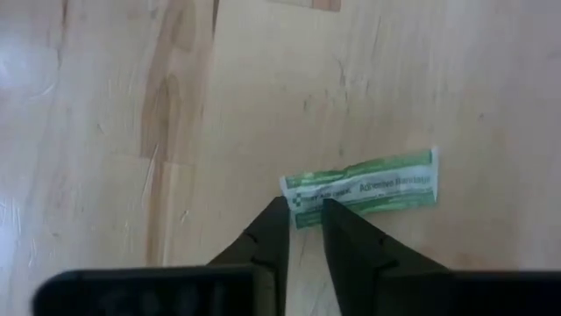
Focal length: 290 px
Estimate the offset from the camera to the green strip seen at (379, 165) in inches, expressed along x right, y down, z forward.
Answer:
(1.2, 0.1, 3.4)
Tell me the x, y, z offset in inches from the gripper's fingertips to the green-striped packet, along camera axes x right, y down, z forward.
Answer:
(0.9, -0.5, -0.8)
